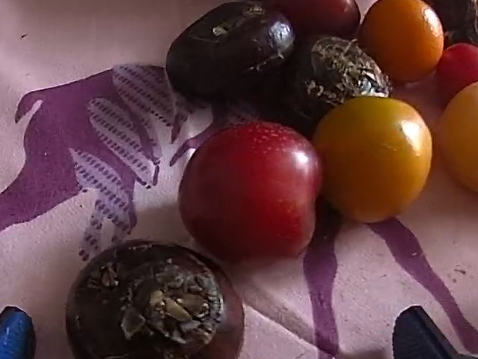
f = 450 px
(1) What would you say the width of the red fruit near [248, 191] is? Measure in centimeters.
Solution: 3.3 cm.
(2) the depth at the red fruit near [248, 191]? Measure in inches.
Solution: 4.0 in.
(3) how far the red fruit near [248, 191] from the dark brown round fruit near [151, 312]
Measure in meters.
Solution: 0.035 m.
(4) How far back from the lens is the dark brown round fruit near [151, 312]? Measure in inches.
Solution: 3.5 in.
